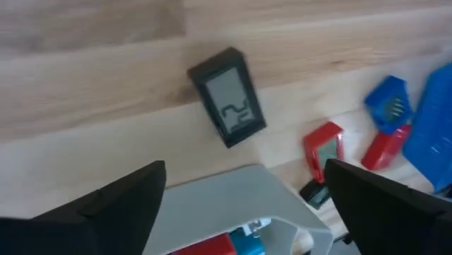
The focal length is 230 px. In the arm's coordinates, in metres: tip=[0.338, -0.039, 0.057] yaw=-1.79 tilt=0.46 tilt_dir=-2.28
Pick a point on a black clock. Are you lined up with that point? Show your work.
Black clock: at (220, 77)
Where the gripper would land: (205, 113)
Gap right in the picture ≈ 0.010 m
Gap up in the picture ≈ 0.026 m
Picture right, in the arm's axes = (cos(yaw), sin(yaw)) = (cos(-1.79), sin(-1.79)) = (-0.217, -0.976)
Picture up, in the arm's axes = (-sin(yaw), cos(yaw)) = (0.976, -0.217)
Move = gap right * picture right + gap up * picture up = 0.010 * (-0.217, -0.976) + 0.026 * (0.976, -0.217) = (0.023, -0.015) m
New position = tip + move = (0.338, -0.039) + (0.023, -0.015) = (0.361, -0.054) m
Length of the move = sqrt(0.023^2 + (-0.015)^2) = 0.027 m
Lined up (within 0.02 m)? 0.027 >= 0.02, so no
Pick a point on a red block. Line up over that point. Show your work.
Red block: at (385, 148)
Where the gripper would land: (205, 113)
Gap right in the picture ≈ 0.215 m
Gap up in the picture ≈ -0.087 m
Picture right, in the arm's axes = (cos(yaw), sin(yaw)) = (cos(-1.79), sin(-1.79)) = (-0.217, -0.976)
Picture up, in the arm's axes = (-sin(yaw), cos(yaw)) = (0.976, -0.217)
Move = gap right * picture right + gap up * picture up = 0.215 * (-0.217, -0.976) + (-0.087) * (0.976, -0.217) = (-0.132, -0.191) m
New position = tip + move = (0.338, -0.039) + (-0.132, -0.191) = (0.206, -0.230) m
Length of the move = sqrt((-0.132)^2 + (-0.191)^2) = 0.232 m
Lined up to begin with (within 0.02 m)? 0.232 >= 0.02, so no
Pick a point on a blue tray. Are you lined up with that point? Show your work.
Blue tray: at (427, 149)
Where the gripper would land: (205, 113)
Gap right in the picture ≈ 0.272 m
Gap up in the picture ≈ -0.095 m
Picture right, in the arm's axes = (cos(yaw), sin(yaw)) = (cos(-1.79), sin(-1.79)) = (-0.217, -0.976)
Picture up, in the arm's axes = (-sin(yaw), cos(yaw)) = (0.976, -0.217)
Move = gap right * picture right + gap up * picture up = 0.272 * (-0.217, -0.976) + (-0.095) * (0.976, -0.217) = (-0.152, -0.245) m
New position = tip + move = (0.338, -0.039) + (-0.152, -0.245) = (0.186, -0.284) m
Length of the move = sqrt((-0.152)^2 + (-0.245)^2) = 0.288 m
Lined up (within 0.02 m)? 0.288 >= 0.02, so no
